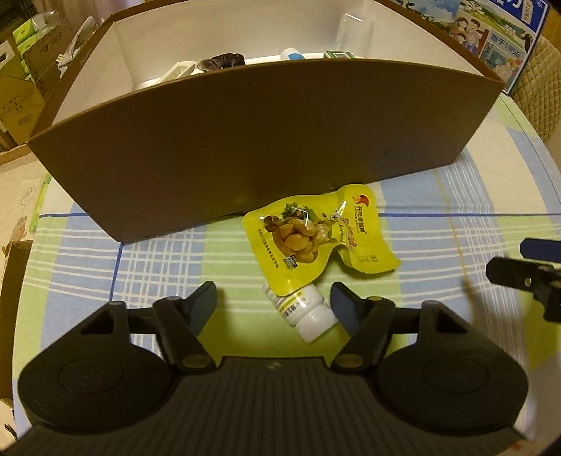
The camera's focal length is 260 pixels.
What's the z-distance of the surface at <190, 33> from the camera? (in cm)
Depth: 25.1 centimeters.
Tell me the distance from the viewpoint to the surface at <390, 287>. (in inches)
Roughly 6.9 inches.
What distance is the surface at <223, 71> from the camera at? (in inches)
Looks like 3.7 inches.
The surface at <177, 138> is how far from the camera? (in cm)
Looks like 11.8 centimeters.
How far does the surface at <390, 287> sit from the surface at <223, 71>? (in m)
Close to 0.173 meters.
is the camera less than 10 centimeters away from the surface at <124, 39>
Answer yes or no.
No.
